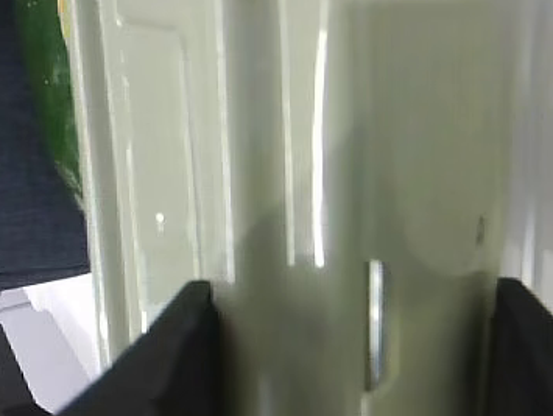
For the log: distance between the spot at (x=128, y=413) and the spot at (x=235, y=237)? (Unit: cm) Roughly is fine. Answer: 3
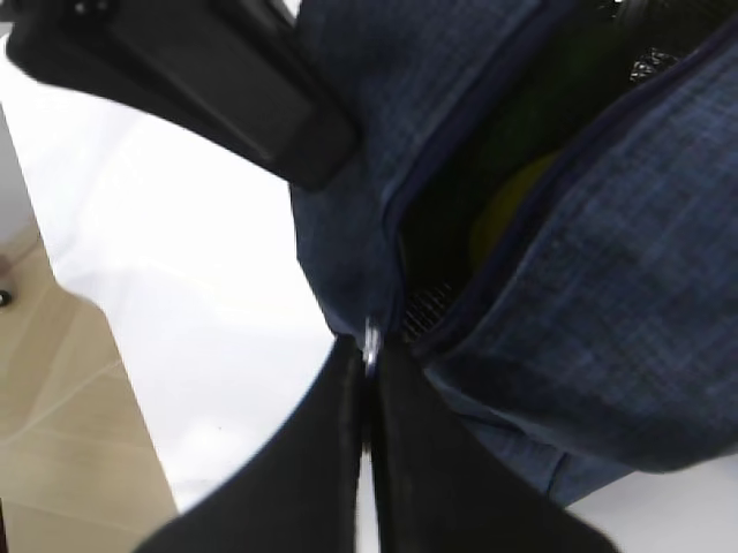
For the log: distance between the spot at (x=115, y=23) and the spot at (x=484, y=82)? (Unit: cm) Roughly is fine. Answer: 8
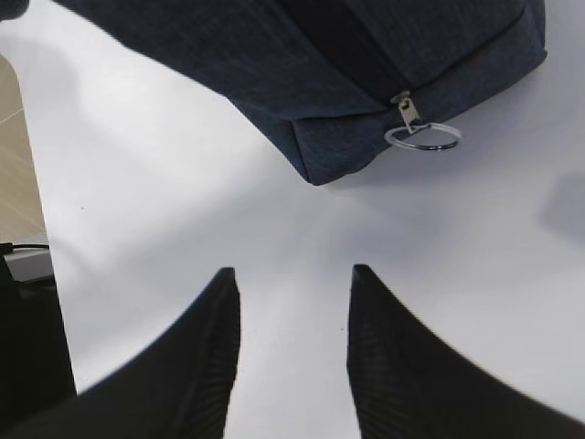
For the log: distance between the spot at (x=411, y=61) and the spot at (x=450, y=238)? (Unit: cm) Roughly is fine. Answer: 11
